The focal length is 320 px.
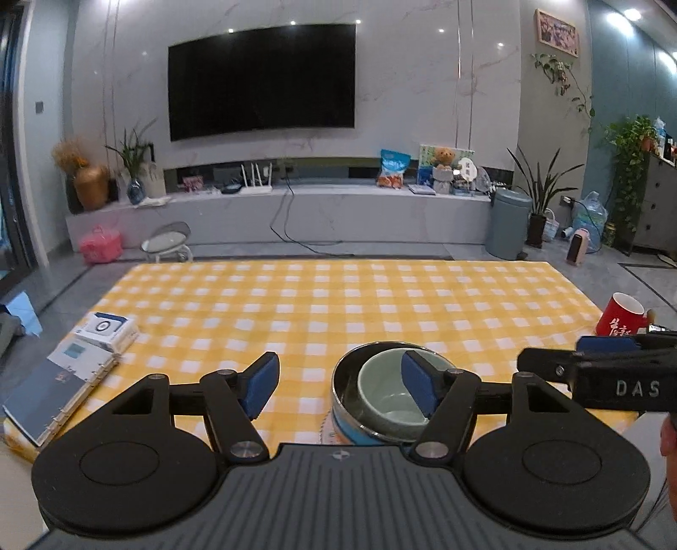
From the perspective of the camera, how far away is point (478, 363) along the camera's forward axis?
42.1 cm

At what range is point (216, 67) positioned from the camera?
144.0 centimetres

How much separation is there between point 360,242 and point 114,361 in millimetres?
1581

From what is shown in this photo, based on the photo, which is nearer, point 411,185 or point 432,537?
point 432,537

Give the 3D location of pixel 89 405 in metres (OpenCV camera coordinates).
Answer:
(-0.347, 0.170, 0.309)

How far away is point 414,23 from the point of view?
1405 millimetres

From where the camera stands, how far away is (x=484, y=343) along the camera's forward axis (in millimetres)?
459

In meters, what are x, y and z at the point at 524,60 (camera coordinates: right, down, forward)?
(1.261, -1.522, 1.479)

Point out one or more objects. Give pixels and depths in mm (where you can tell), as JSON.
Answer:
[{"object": "red mug", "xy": [622, 317]}, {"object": "yellow checked tablecloth", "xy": [339, 304], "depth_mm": 558}, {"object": "steel bowl", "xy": [341, 393], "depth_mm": 244}, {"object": "small white box", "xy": [108, 332], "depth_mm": 412}, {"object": "binder", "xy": [51, 393]}, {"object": "pale green bowl", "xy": [387, 391], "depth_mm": 275}]

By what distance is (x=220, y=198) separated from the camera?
1.70 meters

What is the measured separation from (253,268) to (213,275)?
92 millimetres

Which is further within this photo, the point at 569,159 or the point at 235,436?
the point at 569,159

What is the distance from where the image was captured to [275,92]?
1.55 meters

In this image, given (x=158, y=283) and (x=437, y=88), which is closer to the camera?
(x=158, y=283)

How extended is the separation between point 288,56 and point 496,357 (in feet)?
5.90

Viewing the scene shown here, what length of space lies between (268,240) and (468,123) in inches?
57.99

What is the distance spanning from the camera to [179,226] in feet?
4.72

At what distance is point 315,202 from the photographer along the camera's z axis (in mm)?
1733
